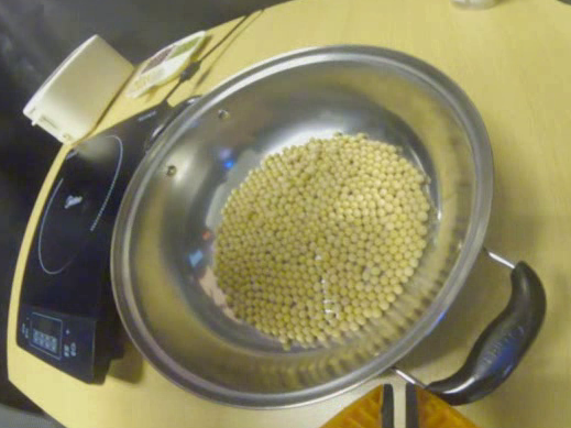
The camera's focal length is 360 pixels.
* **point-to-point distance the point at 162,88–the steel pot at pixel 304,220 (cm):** 46
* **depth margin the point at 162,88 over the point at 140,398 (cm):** 27
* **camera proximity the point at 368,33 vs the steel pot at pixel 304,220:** steel pot at pixel 304,220
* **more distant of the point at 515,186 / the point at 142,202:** point at 142,202
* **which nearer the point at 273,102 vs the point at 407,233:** point at 407,233
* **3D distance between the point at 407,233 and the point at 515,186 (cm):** 9
